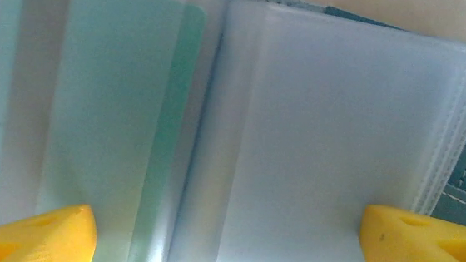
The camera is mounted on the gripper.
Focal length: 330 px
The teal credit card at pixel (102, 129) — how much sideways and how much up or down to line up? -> left: 3.4 cm / up: 2.7 cm
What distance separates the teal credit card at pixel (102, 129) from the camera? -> 8.8 cm
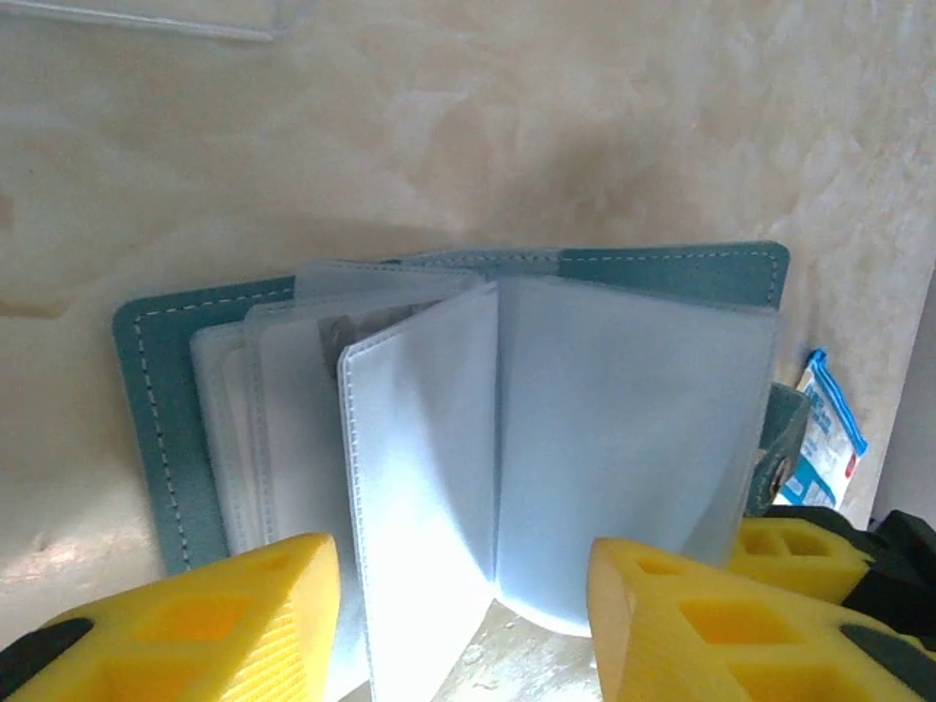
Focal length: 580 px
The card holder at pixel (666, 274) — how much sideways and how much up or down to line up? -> right: 6.9 cm / up: 1.1 cm
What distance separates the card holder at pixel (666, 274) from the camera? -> 19.6 cm
